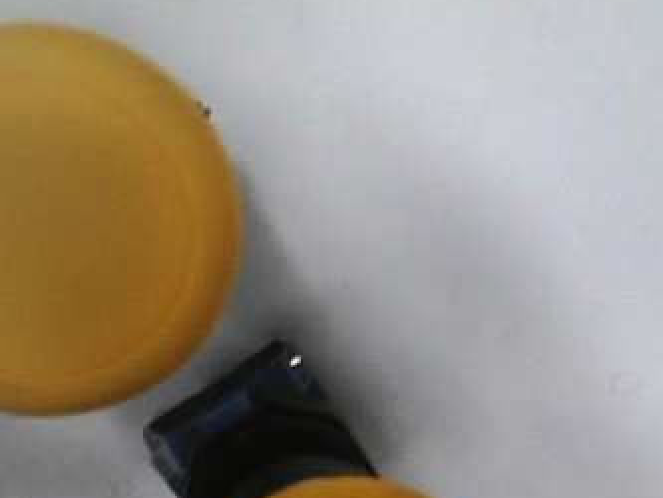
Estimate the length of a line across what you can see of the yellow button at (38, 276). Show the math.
Actual size ~ 3.8 cm
Edge pixels: (38, 24), (38, 413)
Apparent size = 413 - 24 = 389 px
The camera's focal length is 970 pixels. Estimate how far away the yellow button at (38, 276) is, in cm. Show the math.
Distance from the camera = focal length * actual size / apparent size = 970 * 3.8 / 389 = 9.5 cm
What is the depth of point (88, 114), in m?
0.09
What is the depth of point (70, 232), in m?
0.10
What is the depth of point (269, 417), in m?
0.16
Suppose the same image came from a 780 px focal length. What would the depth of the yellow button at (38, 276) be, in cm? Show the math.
Distance from the camera = focal length * actual size / apparent size = 780 * 3.8 / 389 = 7.6 cm
